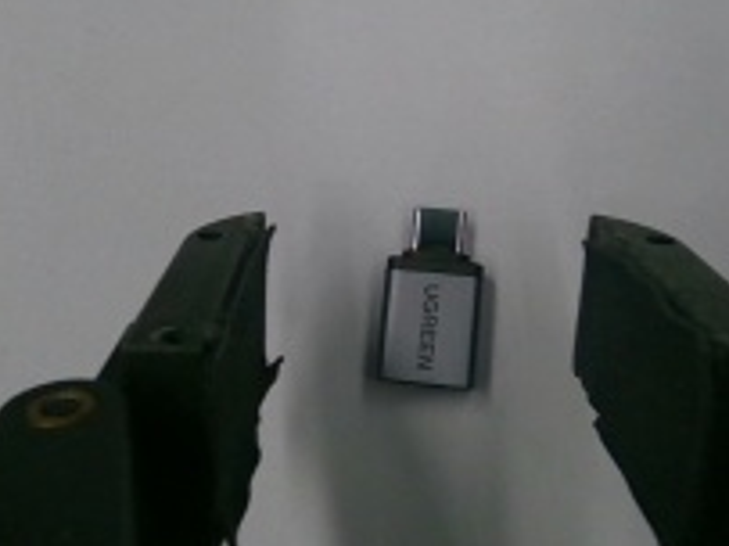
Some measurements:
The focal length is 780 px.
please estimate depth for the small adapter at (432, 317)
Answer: 5 in.
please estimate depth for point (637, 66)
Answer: 5 in.
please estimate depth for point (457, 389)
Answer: 5 in.
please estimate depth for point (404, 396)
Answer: 5 in.
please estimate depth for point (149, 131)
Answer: 5 in.
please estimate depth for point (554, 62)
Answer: 5 in.
